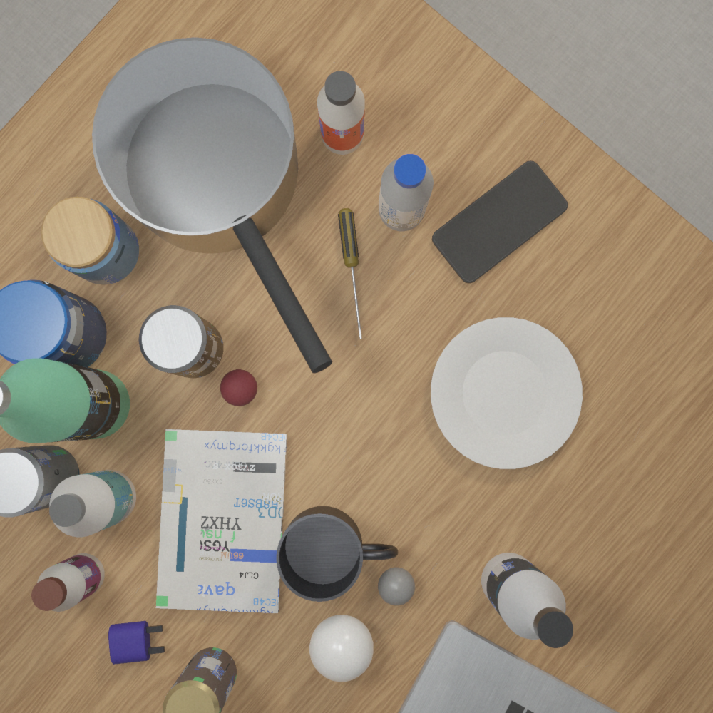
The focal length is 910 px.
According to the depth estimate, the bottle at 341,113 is 36 inches from the camera.
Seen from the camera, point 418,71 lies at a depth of 40 inches.
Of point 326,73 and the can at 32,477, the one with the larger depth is point 326,73.
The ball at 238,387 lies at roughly 38 inches from the camera.
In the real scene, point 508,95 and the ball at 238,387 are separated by 17 inches, point to point.
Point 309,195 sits 40 inches from the camera.
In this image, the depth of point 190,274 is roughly 40 inches.
